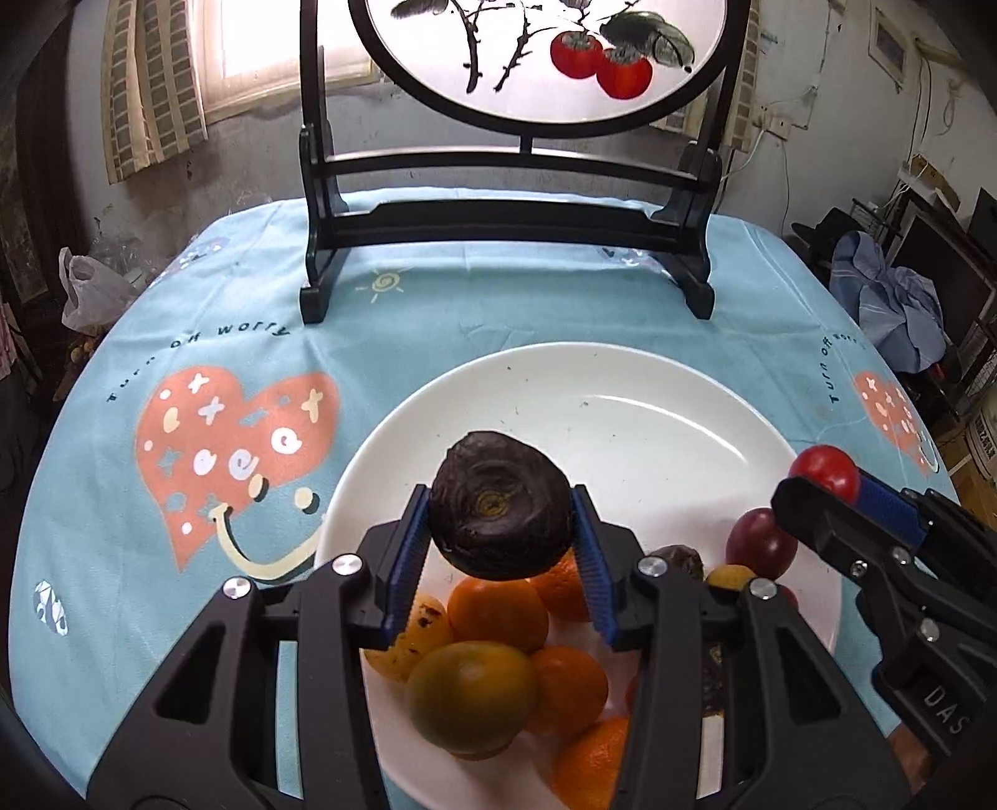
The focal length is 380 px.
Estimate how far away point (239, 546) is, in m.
0.151
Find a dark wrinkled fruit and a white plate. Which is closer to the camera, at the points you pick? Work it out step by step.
Dark wrinkled fruit: at (500, 499), depth ≈ 10.6 cm
White plate: at (673, 457), depth ≈ 20.5 cm
Comparison: 10.6 < 20.5
Answer: dark wrinkled fruit
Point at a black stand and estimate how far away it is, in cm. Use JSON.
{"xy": [673, 232], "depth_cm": 32.8}
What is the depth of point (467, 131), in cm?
74.0
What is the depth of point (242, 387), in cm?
21.2
